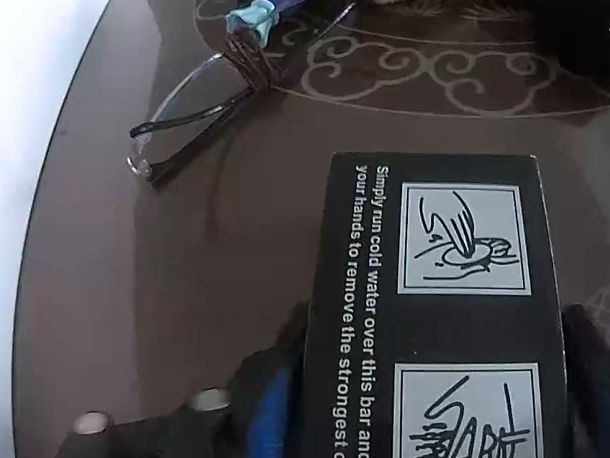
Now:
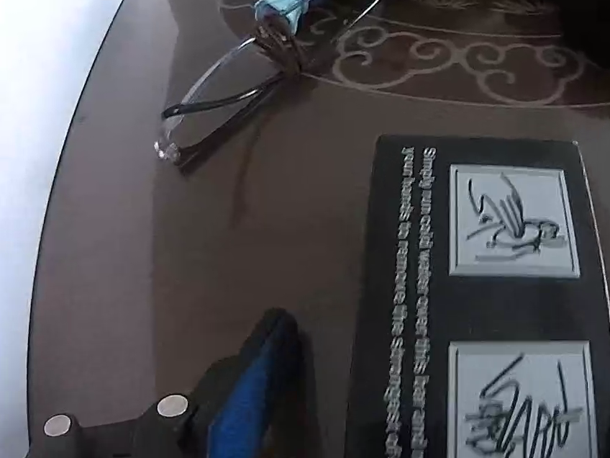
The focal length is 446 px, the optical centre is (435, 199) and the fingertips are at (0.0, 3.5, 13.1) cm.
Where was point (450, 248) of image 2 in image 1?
[399, 267]
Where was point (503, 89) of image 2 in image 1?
[471, 99]
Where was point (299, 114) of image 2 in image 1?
[270, 127]
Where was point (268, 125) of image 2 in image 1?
[239, 138]
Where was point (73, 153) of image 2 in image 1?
[54, 169]
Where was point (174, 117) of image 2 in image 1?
[143, 135]
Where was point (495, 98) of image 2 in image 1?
[462, 108]
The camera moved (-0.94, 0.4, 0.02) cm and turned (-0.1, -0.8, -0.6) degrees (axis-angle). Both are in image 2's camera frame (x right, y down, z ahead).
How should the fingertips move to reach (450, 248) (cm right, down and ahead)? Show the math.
Same point in image 1: (399, 267)
Lens distortion: small
Without the rotation = (399, 267) rotated by (0.1, 0.8, 0.6) degrees = (405, 266)
Disparity in x = 405 − 450 = -45 px
Pixels from centre = 405 − 435 = -30 px
Depth = (focal length × move right − pixels from centre × move ahead) ÷ disparity = (446 × (-0.94) − (-30) × 0.02) ÷ (-45) = (-419.24 − (-0.6)) ÷ (-45) = -418.64 ÷ (-45) = 9.3 cm
Right of the camera = (x − centre x) × depth ÷ focal length = (450 − 435) × 9.3 ÷ 446 = 0.3 cm
Down from the camera = (y − centre y) × depth ÷ focal length = (248 − 199) × 9.3 ÷ 446 = 1.0 cm
Offset = (right, down, depth) − fingertips = (0.3, 1.0, 9.3) − (0.0, 3.5, 13.1) = (0.3, -2.5, -3.8) cm
Would closing now pinch that exact spot? no
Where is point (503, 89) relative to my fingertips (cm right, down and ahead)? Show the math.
Same point in image 1: (471, 99)
Lens distortion: small
Without the rotation = (471, 99) rotated by (0.1, 0.8, 0.6) degrees = (478, 98)
Disparity in x = 478 − 503 = -25 px
Pixels from centre = 478 − 435 = 43 px
Depth = (focal length × move right − pixels from centre × move ahead) ÷ disparity = (446 × (-0.94) − 43 × 0.02) ÷ (-25) = (-419.24 − 0.86) ÷ (-25) = -420.1 ÷ (-25) = 16.8 cm
Right of the camera = (x − centre x) × depth ÷ focal length = (503 − 435) × 16.8 ÷ 446 = 2.6 cm
Down from the camera = (y − centre y) × depth ÷ focal length = (89 − 199) × 16.8 ÷ 446 = -4.1 cm
Offset = (right, down, depth) − fingertips = (2.6, -4.1, 16.8) − (0.0, 3.5, 13.1) = (2.6, -7.6, 3.7) cm
Would closing now pinch that exact spot? no
